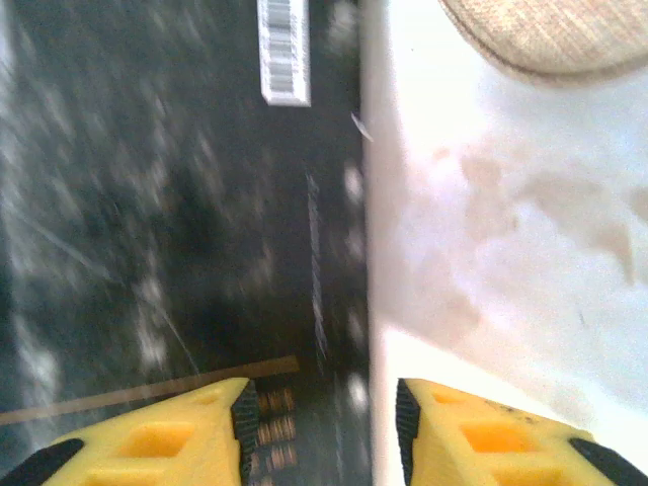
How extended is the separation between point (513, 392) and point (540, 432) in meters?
0.041

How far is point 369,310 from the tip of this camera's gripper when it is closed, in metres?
0.032

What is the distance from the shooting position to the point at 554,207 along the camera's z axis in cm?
9.3

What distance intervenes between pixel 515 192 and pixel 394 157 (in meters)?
0.033

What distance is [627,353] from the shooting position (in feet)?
0.295

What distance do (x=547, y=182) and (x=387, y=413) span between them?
7.8 centimetres

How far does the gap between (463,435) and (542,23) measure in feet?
0.232

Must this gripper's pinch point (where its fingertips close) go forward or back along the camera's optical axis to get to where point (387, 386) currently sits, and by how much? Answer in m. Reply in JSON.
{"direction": "forward", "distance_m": 0.027}

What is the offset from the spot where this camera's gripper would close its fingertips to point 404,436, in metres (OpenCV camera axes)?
(0.017, 0.006, -0.008)

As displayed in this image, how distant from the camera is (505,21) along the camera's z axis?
7.0 cm

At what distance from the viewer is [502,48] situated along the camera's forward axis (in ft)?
0.240

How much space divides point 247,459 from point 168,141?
7.6cm

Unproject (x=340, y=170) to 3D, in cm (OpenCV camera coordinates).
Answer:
(0.4, -2.1, 10.8)

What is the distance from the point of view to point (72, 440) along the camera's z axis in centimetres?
6.4

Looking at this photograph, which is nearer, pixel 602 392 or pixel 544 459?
pixel 544 459

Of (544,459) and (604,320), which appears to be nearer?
(544,459)

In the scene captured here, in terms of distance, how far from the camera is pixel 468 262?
0.343 ft

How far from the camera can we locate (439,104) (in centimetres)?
10.2

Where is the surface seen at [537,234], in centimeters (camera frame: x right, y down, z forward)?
(5.1, -0.3, 9.6)

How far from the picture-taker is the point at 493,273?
10.2 centimetres

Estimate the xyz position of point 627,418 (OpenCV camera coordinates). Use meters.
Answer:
(0.071, 0.040, 0.092)

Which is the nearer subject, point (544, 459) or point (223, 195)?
point (544, 459)

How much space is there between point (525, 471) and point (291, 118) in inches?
3.48

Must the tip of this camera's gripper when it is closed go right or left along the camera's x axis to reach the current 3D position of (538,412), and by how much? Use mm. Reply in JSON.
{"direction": "right", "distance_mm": 54}

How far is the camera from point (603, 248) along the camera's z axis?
0.294ft
